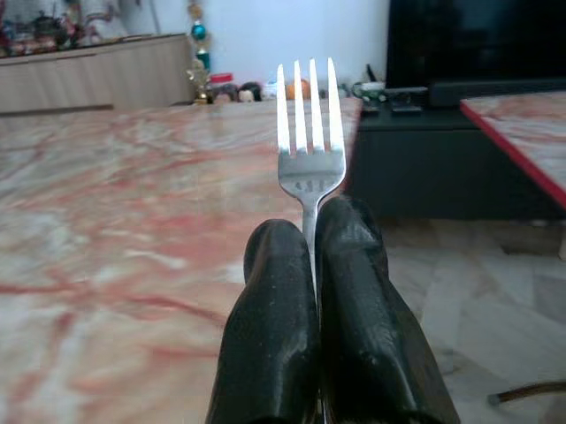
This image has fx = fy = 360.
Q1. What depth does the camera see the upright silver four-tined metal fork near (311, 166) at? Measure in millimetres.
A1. It's 121 mm away.

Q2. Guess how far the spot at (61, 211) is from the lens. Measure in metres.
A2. I'd say 0.430 m.

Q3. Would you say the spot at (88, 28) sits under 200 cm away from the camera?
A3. yep

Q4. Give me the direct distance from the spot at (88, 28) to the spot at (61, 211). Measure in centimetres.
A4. approx 116.6 cm

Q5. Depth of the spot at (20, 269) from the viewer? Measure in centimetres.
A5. Its depth is about 32.6 cm.

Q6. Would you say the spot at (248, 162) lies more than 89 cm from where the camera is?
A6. nope

